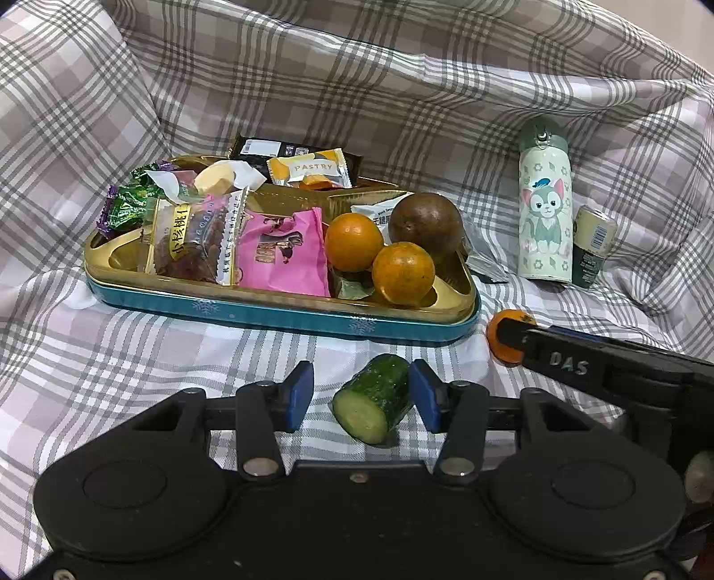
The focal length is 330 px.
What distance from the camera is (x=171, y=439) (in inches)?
2.41

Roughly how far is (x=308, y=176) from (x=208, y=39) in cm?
18.4

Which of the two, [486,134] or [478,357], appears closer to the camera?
[478,357]

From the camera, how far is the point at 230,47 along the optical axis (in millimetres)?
241

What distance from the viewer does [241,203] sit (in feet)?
0.652

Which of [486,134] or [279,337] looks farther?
[486,134]

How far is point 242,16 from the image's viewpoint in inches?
8.28

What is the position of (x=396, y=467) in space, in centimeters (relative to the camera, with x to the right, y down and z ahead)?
(0.7, 3.6, 6.0)

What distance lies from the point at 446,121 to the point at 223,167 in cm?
24.4

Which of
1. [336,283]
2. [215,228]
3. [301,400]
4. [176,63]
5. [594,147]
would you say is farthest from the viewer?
[594,147]

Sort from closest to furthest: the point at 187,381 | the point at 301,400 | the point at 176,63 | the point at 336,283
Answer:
the point at 301,400 → the point at 187,381 → the point at 336,283 → the point at 176,63

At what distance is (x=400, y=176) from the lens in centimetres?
37.3

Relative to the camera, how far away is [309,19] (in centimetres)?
25.8

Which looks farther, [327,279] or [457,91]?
[457,91]

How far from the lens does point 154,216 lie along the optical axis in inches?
7.64

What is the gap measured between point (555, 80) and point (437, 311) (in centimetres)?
30.0

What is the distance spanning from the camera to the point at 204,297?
0.188 m

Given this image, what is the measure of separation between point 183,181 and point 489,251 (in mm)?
299

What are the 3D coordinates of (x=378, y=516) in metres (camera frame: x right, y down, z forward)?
(0.003, 0.039, 0.048)

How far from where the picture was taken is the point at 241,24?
21.6 centimetres

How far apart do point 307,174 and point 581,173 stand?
0.338 m

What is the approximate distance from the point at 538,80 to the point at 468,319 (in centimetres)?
27.2

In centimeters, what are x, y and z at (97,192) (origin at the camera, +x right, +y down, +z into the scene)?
(-23.7, -8.9, 22.1)
